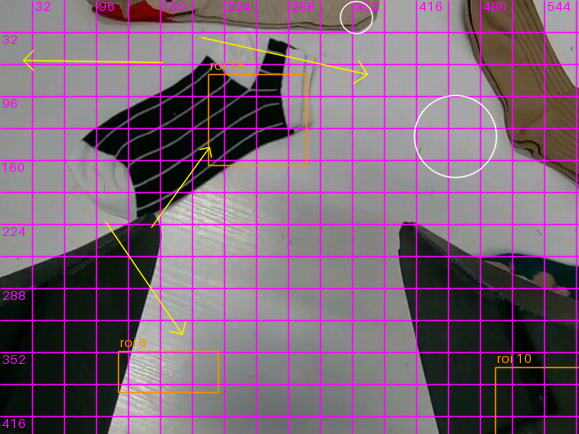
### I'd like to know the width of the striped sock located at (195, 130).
Around 8.0 centimetres.

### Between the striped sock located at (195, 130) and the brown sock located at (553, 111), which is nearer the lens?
The striped sock.

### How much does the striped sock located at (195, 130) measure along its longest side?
Around 20.9 centimetres.

